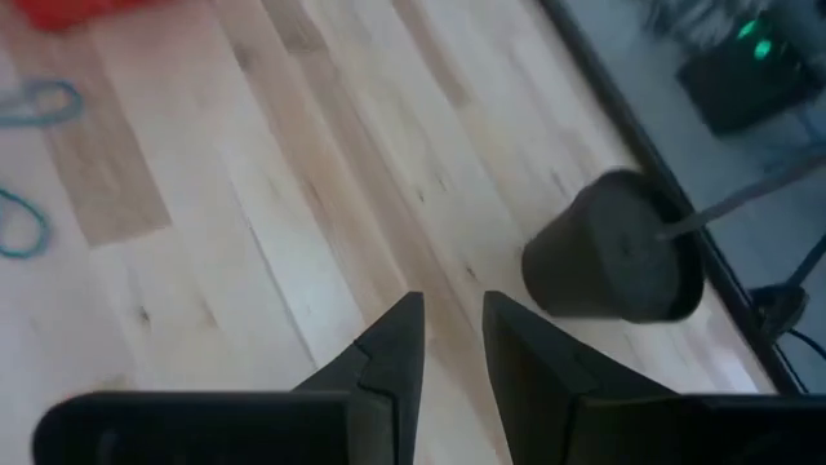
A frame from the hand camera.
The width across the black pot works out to 11.0 centimetres.
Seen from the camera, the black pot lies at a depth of 29.1 centimetres.
